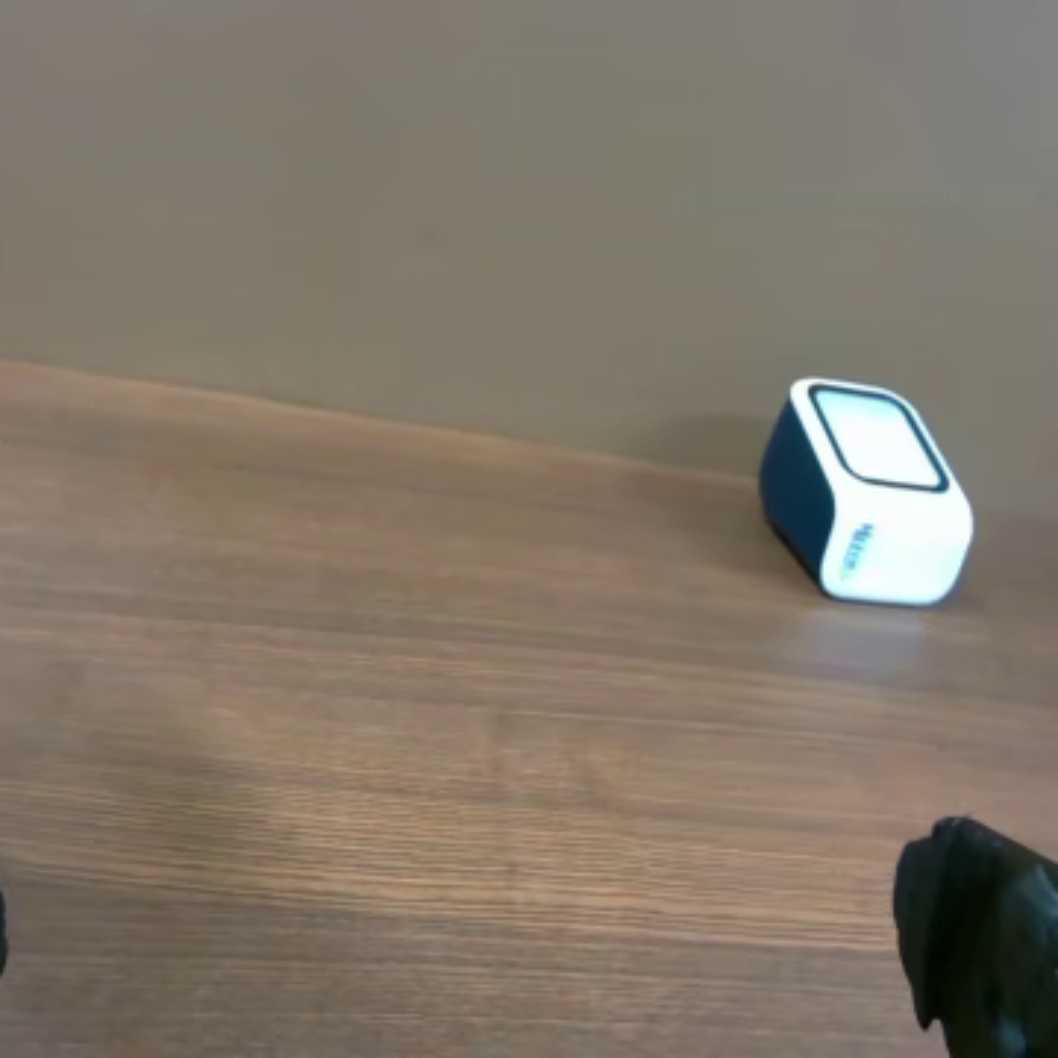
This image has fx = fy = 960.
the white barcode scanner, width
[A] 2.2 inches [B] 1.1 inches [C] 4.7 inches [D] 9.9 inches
C
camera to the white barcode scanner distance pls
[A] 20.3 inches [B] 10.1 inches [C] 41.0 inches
A
